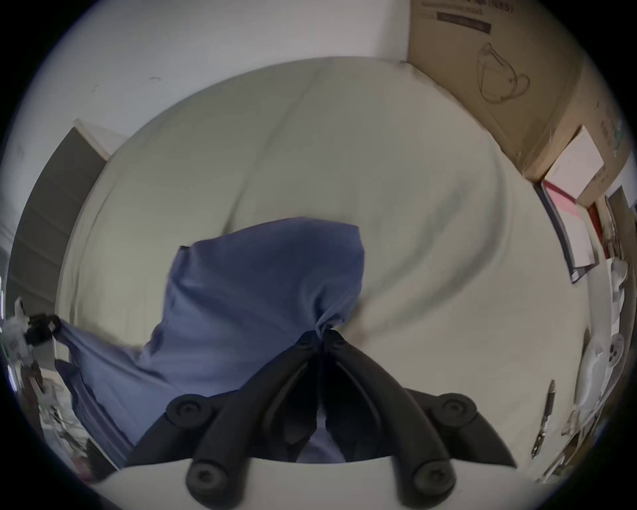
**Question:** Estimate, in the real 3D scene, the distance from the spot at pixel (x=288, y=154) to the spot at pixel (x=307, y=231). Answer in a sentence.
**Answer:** They're about 0.098 metres apart.

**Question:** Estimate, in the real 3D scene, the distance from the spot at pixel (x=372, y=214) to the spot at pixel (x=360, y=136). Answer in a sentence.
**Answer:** They're about 0.109 metres apart.

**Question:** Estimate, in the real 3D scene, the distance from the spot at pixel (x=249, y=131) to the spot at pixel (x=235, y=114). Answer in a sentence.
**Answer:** They're about 0.094 metres apart.

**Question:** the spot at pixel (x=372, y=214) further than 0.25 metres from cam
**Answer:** No

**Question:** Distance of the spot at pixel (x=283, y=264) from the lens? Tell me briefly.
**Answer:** Estimated at 0.136 metres.

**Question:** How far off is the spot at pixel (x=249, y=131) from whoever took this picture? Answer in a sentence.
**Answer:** Its depth is about 0.209 metres.

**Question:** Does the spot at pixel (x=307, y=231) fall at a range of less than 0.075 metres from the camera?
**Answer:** No

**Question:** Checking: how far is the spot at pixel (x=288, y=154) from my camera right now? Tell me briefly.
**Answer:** 0.178 metres or so.

